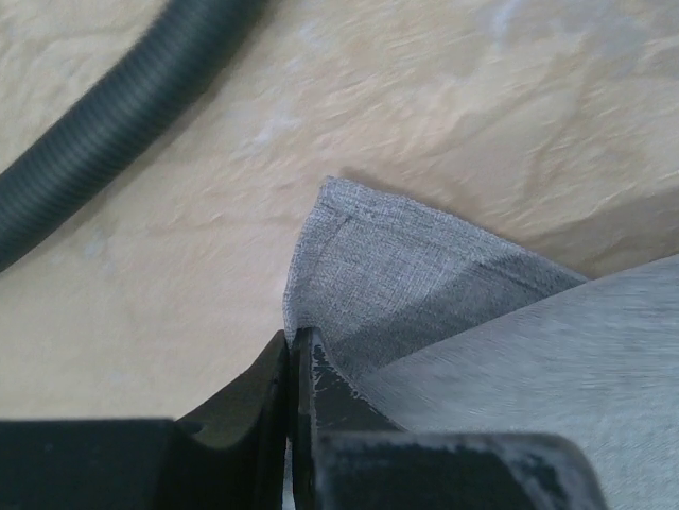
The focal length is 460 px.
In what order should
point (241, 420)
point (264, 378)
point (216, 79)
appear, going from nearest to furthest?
point (241, 420) < point (264, 378) < point (216, 79)

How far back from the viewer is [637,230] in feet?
0.434

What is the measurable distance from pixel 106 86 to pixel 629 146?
15.5cm

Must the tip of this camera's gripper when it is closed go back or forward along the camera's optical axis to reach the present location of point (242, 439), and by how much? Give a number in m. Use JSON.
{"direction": "back", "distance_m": 0.084}

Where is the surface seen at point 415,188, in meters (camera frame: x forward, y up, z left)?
(0.144, 0.021, -0.024)

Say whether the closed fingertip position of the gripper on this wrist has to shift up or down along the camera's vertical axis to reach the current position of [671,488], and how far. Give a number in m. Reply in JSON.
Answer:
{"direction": "down", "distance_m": 0.044}

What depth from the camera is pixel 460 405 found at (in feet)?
0.492

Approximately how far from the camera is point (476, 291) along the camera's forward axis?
143 mm

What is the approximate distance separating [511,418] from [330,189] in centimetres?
9.4

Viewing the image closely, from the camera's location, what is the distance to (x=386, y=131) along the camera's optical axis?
0.471 ft

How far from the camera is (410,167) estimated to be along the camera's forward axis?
0.144 meters

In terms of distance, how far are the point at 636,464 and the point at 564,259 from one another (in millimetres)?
67

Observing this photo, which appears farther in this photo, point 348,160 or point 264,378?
point 348,160

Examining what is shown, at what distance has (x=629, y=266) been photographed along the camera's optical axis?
134 millimetres

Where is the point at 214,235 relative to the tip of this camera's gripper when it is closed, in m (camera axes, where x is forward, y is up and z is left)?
(0.014, 0.033, 0.032)

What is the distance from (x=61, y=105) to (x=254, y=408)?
14.9 centimetres

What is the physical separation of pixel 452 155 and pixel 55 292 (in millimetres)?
162

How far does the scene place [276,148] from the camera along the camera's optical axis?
15.2 cm

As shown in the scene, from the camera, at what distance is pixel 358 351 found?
155 mm

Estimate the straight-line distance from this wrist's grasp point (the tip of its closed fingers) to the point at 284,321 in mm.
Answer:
11

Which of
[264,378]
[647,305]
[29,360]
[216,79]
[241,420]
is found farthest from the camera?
[29,360]

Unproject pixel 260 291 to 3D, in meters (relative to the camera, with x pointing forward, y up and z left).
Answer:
(0.161, -0.013, 0.028)

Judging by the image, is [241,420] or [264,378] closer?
[241,420]

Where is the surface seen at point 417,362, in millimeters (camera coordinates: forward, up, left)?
(152, -36, -26)

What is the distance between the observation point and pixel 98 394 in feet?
0.604

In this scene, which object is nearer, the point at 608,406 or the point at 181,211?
the point at 608,406

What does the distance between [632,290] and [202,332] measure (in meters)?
0.142
